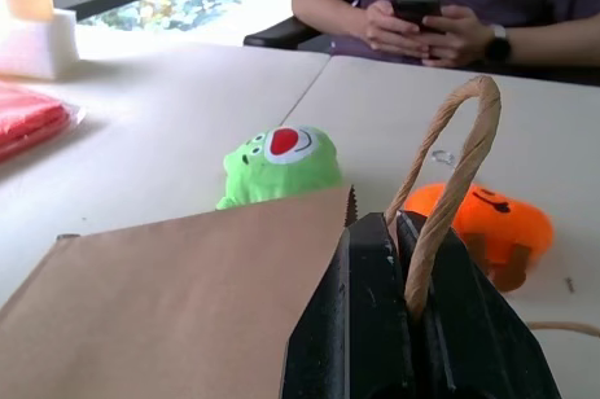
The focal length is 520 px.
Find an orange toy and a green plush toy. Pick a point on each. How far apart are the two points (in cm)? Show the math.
Orange toy: at (504, 232), depth: about 30.7 cm
Green plush toy: at (285, 161), depth: about 34.3 cm
Difference across the image: about 14.2 cm
Depth difference = 34.3 - 30.7 = 3.6 cm
Straight-line distance = sqrt(difference across the image^2 + depth difference^2) = sqrt(14.2^2 + 3.6^2) = 14.6 cm
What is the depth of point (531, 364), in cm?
6.2
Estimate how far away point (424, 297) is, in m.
0.067
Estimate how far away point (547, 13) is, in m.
0.956
